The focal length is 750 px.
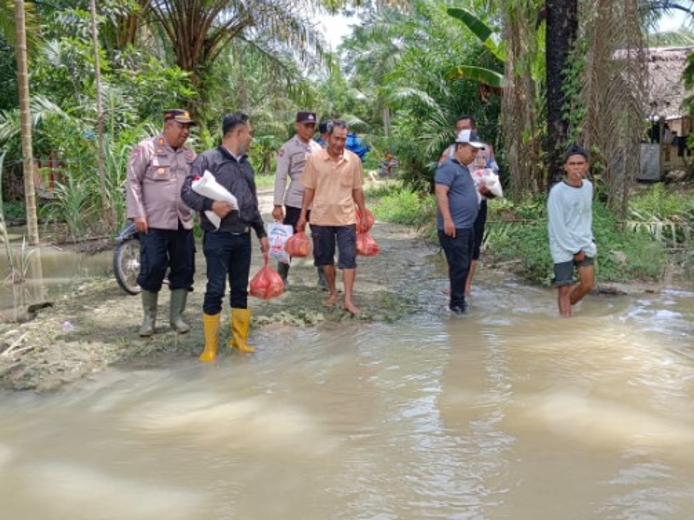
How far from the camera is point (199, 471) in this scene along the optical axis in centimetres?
368

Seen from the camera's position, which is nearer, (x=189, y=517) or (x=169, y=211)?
(x=189, y=517)

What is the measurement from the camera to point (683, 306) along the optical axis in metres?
7.23

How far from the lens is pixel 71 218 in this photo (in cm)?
1163

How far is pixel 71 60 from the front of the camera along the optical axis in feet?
43.1

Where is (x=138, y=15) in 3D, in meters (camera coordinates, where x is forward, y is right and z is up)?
(15.70, -4.43, 5.19)

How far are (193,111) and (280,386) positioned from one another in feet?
42.7

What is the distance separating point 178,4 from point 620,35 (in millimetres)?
10628

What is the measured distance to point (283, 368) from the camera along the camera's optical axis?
212 inches

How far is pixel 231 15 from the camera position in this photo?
17290mm

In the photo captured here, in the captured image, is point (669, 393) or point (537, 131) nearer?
point (669, 393)

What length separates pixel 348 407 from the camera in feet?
15.0

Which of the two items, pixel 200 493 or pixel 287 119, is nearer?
pixel 200 493

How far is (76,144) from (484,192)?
736cm

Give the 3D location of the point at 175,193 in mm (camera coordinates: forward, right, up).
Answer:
(6013, -1391, 538)

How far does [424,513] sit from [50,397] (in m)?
2.78

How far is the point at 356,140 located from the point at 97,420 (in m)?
32.5

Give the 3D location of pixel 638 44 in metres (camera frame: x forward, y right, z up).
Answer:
(9.23, 3.55, 2.62)

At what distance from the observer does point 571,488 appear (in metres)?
3.41

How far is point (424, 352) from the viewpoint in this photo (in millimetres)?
5775

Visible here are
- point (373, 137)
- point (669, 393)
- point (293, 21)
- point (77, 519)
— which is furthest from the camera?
point (373, 137)

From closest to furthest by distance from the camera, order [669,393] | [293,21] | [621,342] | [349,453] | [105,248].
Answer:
1. [349,453]
2. [669,393]
3. [621,342]
4. [105,248]
5. [293,21]

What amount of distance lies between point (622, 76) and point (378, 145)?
14.6 m
